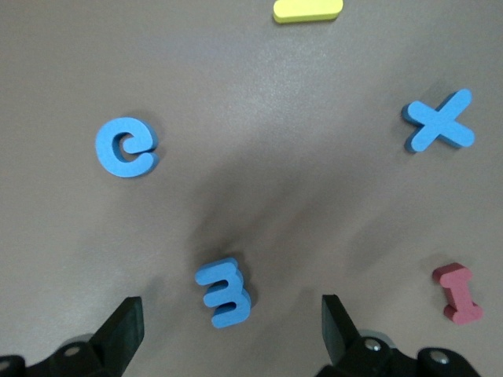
What's the tool-frame vertical offset between the gripper's line and the blue cross at 437,122? Tell me briefly.
Answer:
Should be 9.5 cm up.
Exercise: find the lateral displacement from the fingertips to the blue cross at 437,122. Answer in a sentence.
Answer:
My estimate is 10.3 cm right.
What's the depth to the blue cross at 437,122? Tell me briefly.
Answer:
Approximately 15.2 cm.
